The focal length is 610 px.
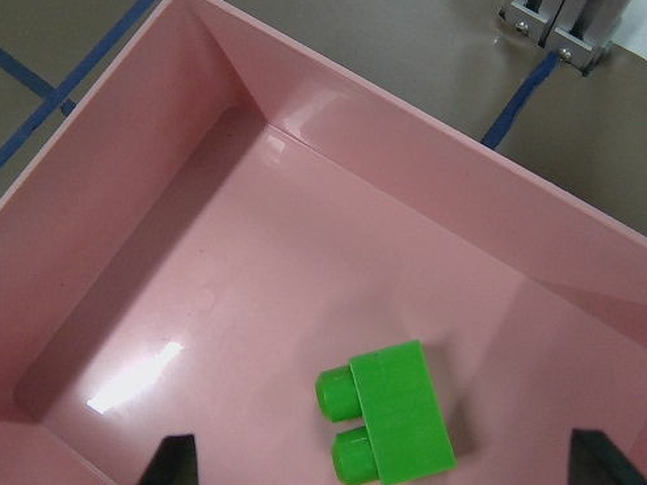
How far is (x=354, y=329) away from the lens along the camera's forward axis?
341 millimetres

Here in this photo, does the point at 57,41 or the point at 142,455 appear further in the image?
the point at 57,41

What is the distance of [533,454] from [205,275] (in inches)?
8.01

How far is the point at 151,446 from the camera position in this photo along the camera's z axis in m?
0.336

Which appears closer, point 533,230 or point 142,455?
point 533,230

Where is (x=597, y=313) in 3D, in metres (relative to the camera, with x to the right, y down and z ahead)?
(0.148, 0.039, 0.327)

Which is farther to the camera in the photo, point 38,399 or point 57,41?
point 57,41

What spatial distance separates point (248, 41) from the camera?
294 mm

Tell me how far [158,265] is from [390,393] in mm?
155

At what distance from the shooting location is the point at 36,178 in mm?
269

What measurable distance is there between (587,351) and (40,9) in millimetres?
408

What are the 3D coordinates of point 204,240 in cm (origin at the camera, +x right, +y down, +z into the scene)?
(-7.0, -0.1, 36.0)

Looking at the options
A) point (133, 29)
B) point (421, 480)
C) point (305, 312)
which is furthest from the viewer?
point (133, 29)

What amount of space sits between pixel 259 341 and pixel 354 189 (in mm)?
104

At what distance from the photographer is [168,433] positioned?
337 mm

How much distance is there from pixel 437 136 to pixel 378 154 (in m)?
0.058

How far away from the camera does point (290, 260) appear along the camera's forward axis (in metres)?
0.354

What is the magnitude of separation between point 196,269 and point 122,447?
0.105 m

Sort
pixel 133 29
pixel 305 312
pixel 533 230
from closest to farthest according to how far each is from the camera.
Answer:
pixel 533 230 → pixel 305 312 → pixel 133 29

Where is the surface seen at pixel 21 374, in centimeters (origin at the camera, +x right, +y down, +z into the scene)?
(-17.0, 7.4, 34.8)

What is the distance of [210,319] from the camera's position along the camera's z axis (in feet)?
1.147

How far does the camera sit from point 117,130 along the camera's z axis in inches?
11.78

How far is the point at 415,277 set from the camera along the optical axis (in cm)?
34.6
